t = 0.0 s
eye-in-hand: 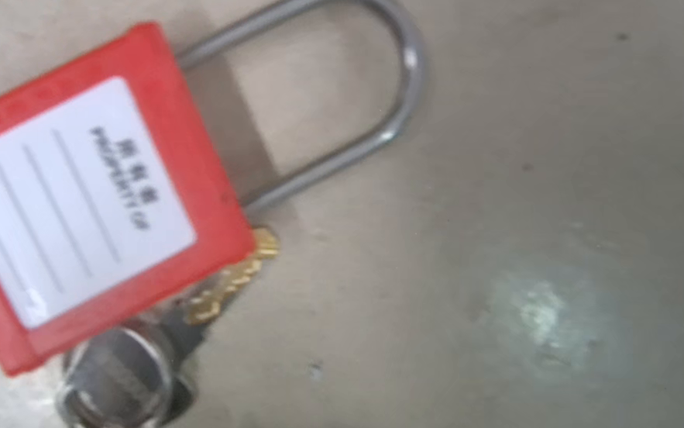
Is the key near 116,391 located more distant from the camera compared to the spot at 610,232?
No
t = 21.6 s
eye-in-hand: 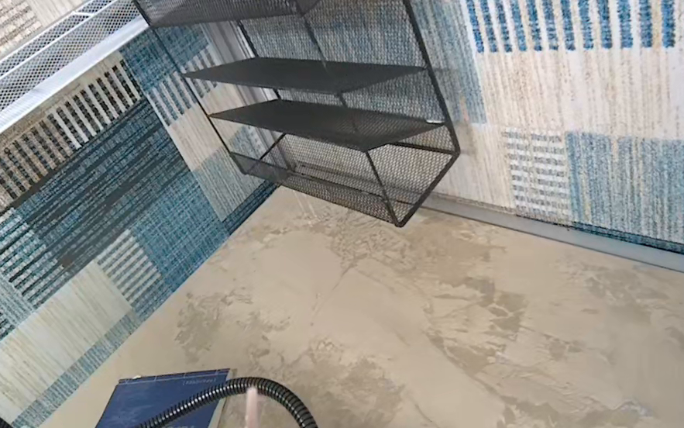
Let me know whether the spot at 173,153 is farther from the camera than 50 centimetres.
Yes
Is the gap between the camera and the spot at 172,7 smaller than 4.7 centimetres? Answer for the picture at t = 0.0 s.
No
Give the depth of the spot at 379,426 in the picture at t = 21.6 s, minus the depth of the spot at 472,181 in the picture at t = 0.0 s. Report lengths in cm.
40 centimetres
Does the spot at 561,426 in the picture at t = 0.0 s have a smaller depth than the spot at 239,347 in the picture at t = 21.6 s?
Yes
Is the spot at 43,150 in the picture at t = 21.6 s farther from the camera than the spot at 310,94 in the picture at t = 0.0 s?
Yes
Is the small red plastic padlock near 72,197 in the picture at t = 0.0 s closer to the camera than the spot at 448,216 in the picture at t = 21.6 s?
Yes
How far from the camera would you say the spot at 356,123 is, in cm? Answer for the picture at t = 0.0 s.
11 centimetres
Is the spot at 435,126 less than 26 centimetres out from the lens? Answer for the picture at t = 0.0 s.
Yes
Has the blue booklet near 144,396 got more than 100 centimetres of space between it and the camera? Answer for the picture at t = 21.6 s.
No
